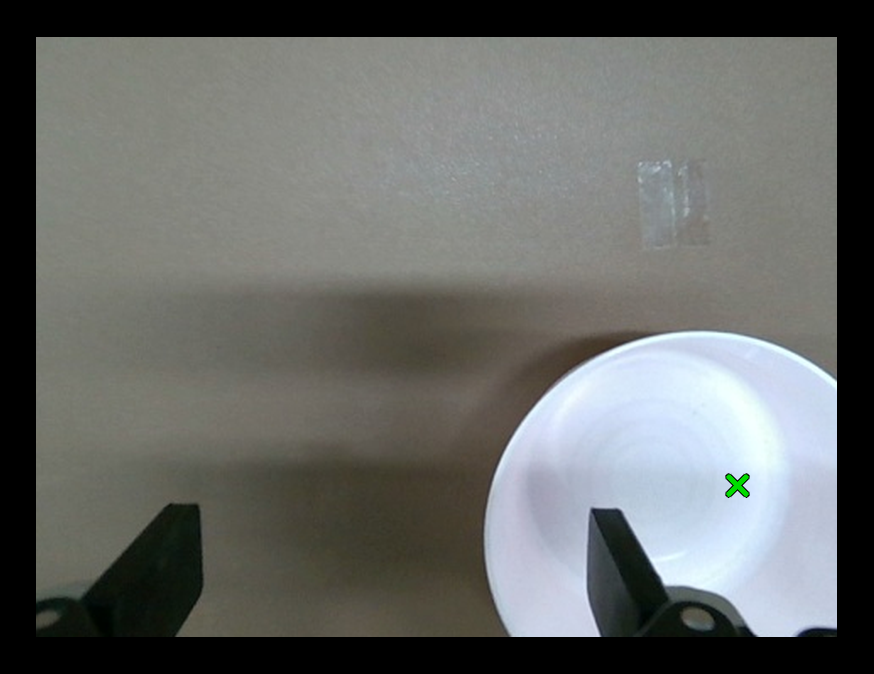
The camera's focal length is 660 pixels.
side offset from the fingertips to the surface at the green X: right: 11.4 centimeters
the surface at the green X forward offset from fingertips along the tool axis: 6.0 centimeters
